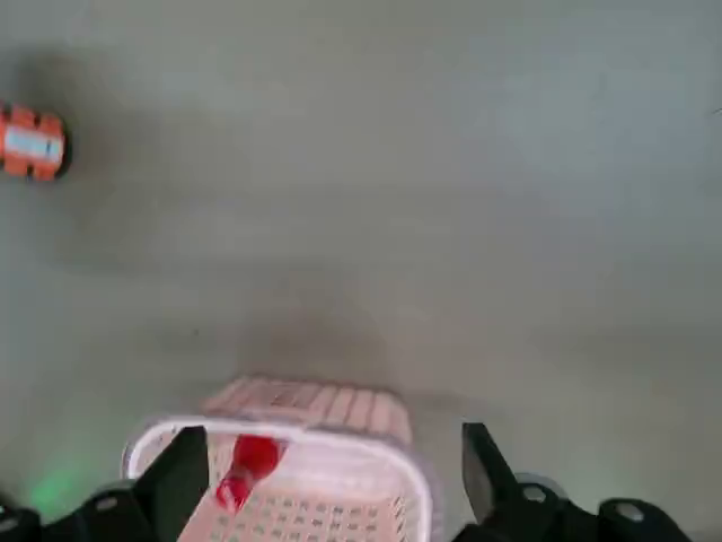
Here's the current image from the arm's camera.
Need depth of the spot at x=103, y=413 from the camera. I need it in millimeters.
598
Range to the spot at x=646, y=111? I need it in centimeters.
45.3
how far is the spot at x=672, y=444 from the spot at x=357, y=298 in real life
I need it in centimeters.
41.8
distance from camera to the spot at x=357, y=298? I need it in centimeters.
52.7
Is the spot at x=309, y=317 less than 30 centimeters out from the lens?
No.
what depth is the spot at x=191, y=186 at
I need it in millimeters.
521
